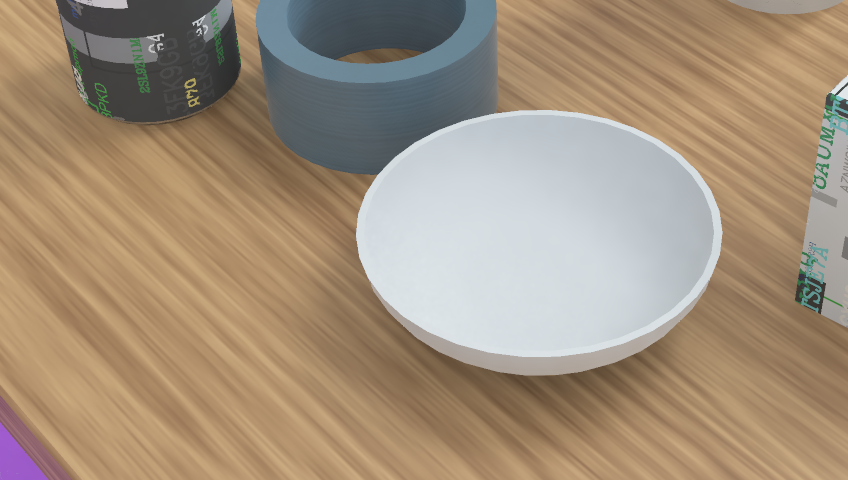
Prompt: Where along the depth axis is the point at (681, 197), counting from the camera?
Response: Around 0.617 metres

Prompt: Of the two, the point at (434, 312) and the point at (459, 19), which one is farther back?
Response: The point at (459, 19)

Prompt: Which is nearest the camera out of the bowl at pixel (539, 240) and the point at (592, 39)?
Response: The bowl at pixel (539, 240)

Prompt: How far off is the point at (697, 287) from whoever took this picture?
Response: Around 0.566 metres

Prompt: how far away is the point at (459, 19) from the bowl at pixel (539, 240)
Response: Around 0.120 metres

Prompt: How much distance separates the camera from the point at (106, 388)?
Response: Around 0.593 metres

